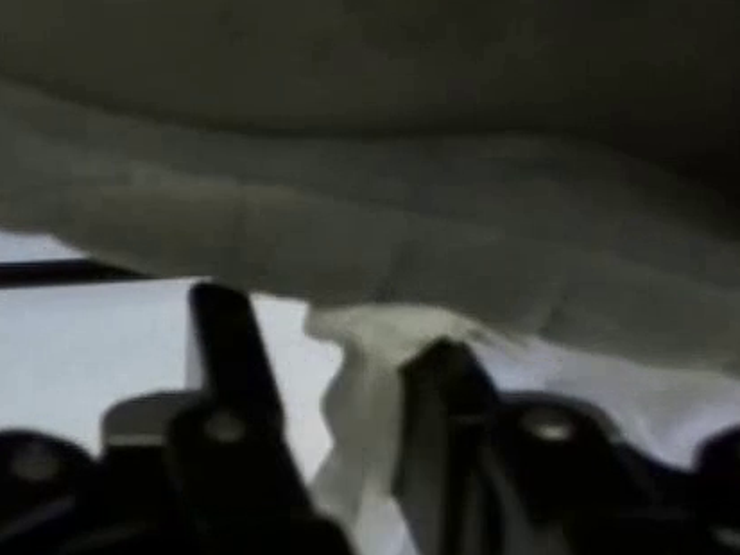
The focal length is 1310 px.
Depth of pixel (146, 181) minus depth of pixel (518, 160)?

-0.027 m

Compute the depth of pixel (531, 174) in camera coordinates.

0.162 m

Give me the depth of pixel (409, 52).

0.152 m

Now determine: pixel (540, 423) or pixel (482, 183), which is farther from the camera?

pixel (482, 183)

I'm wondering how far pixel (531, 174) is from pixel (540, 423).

0.038 m

